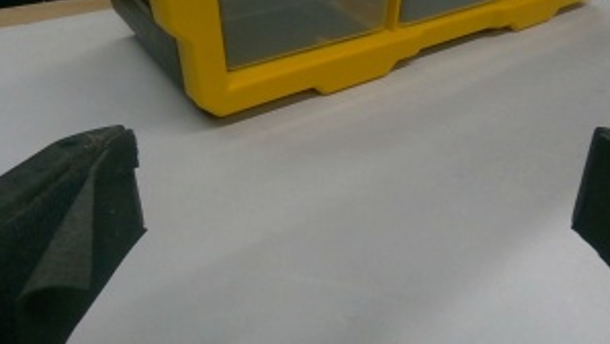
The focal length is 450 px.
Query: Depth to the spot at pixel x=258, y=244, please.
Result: Approx. 18.3 centimeters.
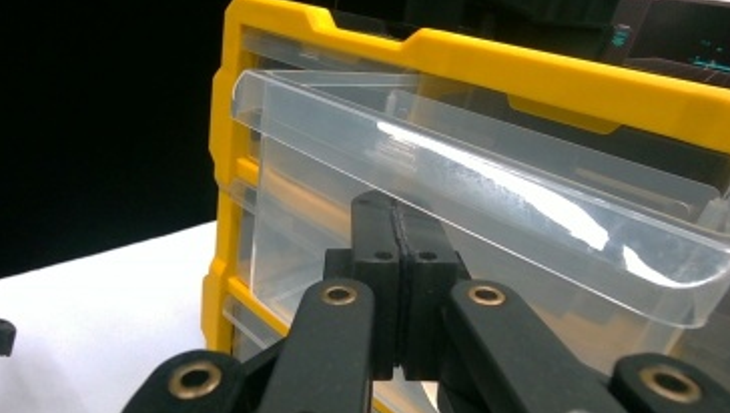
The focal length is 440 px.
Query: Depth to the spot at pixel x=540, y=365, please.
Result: Approx. 5.8 centimeters.
